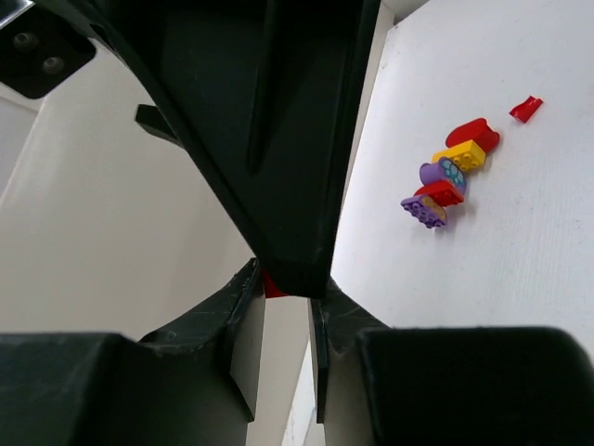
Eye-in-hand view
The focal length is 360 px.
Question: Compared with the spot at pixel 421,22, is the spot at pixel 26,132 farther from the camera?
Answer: no

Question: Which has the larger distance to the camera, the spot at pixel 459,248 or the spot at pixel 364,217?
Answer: the spot at pixel 364,217

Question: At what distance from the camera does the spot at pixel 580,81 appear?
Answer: 418 mm

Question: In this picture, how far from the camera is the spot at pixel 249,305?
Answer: 108 mm

